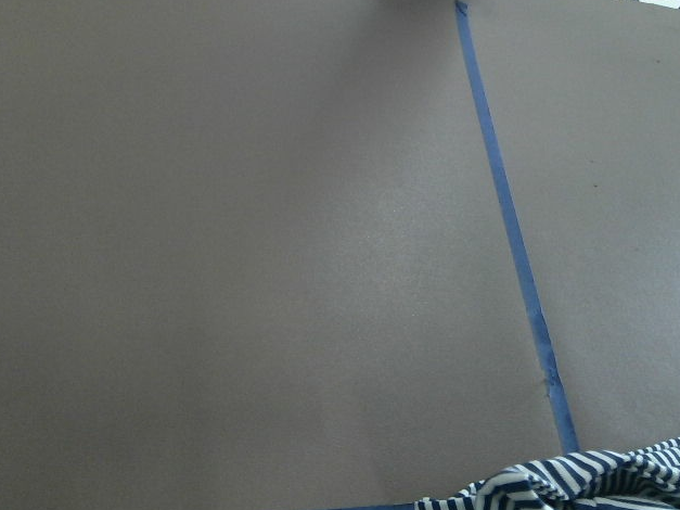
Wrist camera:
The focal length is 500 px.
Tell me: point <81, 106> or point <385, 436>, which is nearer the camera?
point <385, 436>
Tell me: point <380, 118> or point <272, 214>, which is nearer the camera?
point <272, 214>
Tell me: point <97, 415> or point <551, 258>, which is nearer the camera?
point <97, 415>
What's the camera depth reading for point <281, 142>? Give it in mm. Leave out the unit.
293
